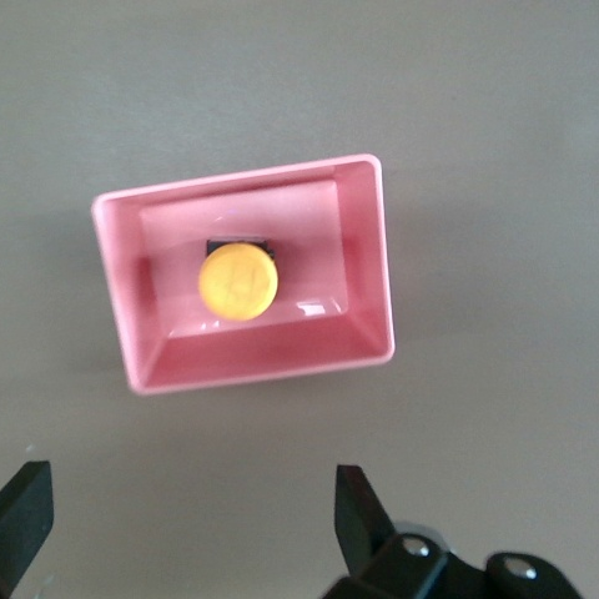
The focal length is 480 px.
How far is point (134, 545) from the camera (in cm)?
37.0
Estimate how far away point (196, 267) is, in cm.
32.0
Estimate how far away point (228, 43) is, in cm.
29.1
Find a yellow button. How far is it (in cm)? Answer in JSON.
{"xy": [240, 273], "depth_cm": 23.7}
